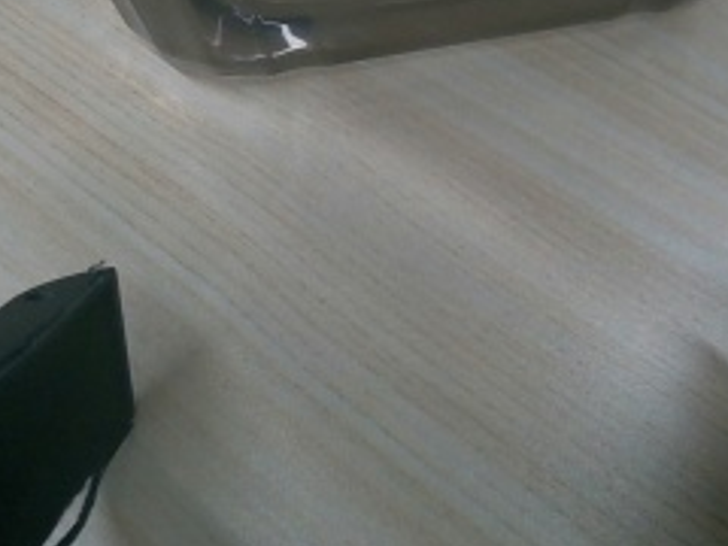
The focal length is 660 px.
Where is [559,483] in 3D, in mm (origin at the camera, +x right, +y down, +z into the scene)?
(27, 30, 92)

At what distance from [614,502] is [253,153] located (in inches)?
3.18

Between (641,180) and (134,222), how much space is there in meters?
0.09

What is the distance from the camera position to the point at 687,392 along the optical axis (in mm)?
97

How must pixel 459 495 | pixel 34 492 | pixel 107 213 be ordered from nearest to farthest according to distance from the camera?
pixel 34 492
pixel 459 495
pixel 107 213

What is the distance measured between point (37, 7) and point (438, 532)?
12.6cm

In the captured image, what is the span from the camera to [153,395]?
10.0 centimetres

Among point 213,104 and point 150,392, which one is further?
point 213,104

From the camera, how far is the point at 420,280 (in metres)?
0.11

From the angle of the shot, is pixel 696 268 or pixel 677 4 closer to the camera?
pixel 696 268

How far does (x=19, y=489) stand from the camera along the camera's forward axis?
0.06 meters

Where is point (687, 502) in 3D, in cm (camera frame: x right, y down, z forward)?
(4.5, 3.2, 9.1)

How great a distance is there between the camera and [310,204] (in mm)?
113

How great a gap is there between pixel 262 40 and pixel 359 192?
38mm

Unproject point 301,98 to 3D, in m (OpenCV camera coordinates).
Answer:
(-0.012, -0.033, 0.123)

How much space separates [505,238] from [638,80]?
4.4 cm

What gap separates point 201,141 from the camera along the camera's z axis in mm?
119

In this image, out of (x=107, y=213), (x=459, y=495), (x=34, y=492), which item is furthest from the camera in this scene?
(x=107, y=213)

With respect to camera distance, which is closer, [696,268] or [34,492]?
[34,492]

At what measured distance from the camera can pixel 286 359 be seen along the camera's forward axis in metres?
0.10

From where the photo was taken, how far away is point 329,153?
0.386ft

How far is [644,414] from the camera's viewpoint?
0.315ft
